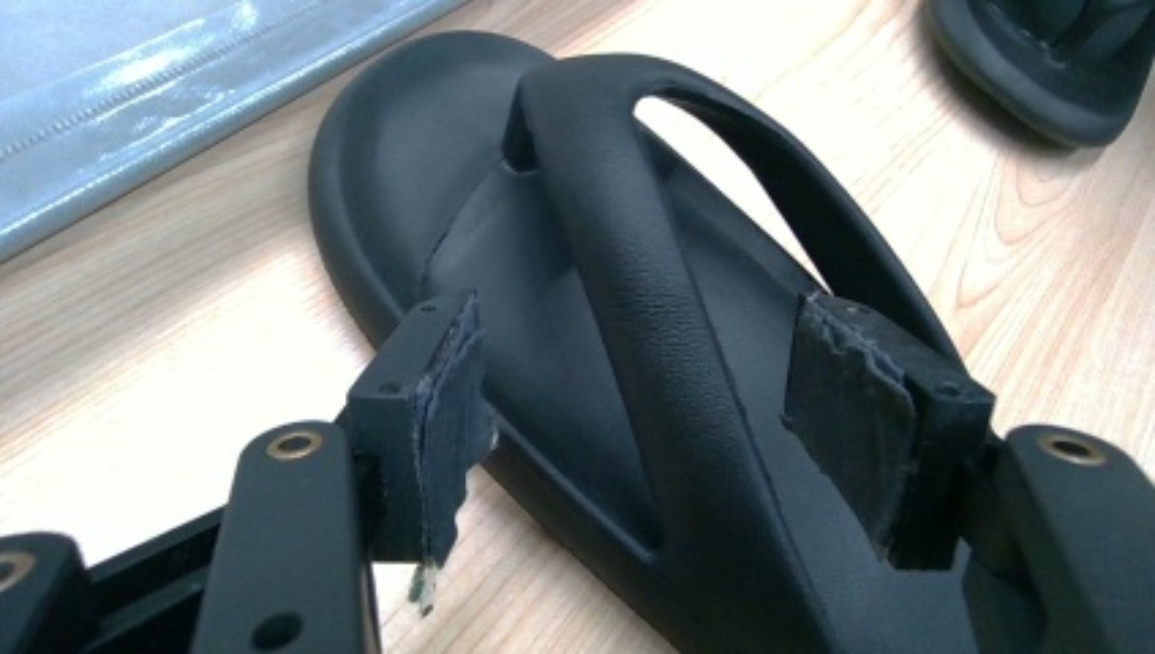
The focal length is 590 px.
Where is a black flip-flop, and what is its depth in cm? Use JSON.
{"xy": [499, 186], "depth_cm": 18.1}
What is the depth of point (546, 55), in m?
0.205
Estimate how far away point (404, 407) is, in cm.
7.1
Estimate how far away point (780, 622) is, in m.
0.120
